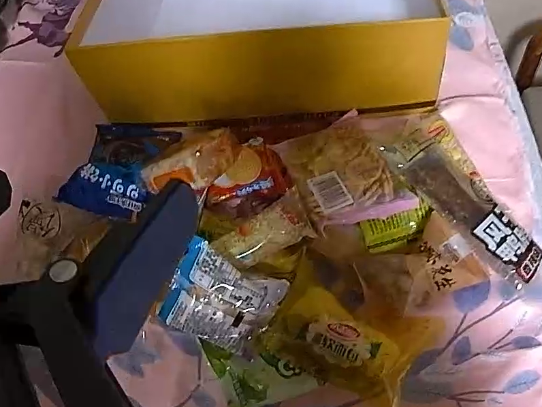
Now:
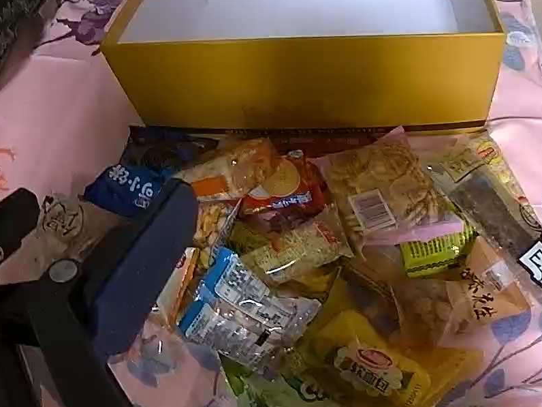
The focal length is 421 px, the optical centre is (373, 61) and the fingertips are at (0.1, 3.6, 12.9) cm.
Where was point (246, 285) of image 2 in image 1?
[218, 270]
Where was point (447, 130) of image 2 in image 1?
[399, 111]
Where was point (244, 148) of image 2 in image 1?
[207, 139]
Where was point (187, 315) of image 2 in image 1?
[166, 303]
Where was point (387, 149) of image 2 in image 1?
[342, 132]
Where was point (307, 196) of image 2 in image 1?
[269, 182]
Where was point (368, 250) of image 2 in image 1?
[330, 229]
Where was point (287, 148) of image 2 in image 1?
[247, 137]
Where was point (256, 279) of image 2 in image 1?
[227, 263]
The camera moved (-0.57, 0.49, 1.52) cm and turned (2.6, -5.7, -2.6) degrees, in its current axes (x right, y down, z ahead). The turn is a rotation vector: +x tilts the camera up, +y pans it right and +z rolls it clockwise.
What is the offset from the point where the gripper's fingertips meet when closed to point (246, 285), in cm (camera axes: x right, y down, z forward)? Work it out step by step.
Match in image 1: (218, 270)
Lens distortion: too large to triangulate
Depth by eye ~ 22.2 cm
Right of the camera ~ -7.7 cm
Down from the camera ~ 13.6 cm
Offset = (right, down, depth) - fingertips = (-7.7, 13.6, 22.2) - (0.1, 3.6, 12.9) = (-7.8, 10.0, 9.3) cm
Is that point where the fingertips would close? no
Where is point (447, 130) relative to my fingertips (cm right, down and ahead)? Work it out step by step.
Match in image 1: (399, 111)
Lens distortion: small
Without the rotation = (399, 111) rotated by (-2.6, 5.7, 2.6) degrees = (439, 133)
Parallax in x = 439 - 447 = -8 px, too small to triangulate
Depth by eye ~ 36.8 cm
Right of the camera ~ 6.6 cm
Down from the camera ~ 6.2 cm
Offset = (right, down, depth) - fingertips = (6.6, 6.2, 36.8) - (0.1, 3.6, 12.9) = (6.5, 2.6, 23.9) cm
Is that point where the fingertips would close? no
